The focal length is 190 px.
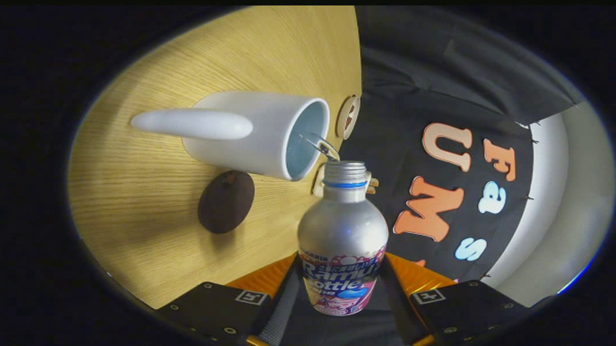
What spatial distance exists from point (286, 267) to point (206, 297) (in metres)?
0.07

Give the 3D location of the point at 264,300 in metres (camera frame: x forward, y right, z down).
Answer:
(0.067, -0.025, 0.068)

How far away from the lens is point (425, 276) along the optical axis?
0.262 ft

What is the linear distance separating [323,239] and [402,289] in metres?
0.06

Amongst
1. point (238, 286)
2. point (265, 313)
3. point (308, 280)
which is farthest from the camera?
point (308, 280)

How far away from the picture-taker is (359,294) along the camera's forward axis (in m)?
0.11

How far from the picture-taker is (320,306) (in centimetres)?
11.8

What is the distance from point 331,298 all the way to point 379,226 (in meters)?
0.08

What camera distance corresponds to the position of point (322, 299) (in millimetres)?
113

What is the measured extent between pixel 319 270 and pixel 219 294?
0.07 metres

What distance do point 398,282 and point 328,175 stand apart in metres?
0.09

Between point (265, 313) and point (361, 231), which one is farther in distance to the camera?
point (361, 231)

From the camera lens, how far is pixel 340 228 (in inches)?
4.02

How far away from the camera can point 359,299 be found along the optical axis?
110mm

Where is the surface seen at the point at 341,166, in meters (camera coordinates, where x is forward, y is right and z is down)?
(0.108, 0.020, -0.005)

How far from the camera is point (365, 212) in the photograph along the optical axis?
10.8cm

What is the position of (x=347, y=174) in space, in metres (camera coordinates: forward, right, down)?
(0.107, 0.023, 0.001)

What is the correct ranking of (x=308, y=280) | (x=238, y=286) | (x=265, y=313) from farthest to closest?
(x=308, y=280) > (x=238, y=286) > (x=265, y=313)

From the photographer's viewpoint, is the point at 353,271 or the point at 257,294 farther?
the point at 353,271

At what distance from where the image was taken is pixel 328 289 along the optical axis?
107 millimetres

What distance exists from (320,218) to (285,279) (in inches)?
2.03

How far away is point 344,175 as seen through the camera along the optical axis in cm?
10.7
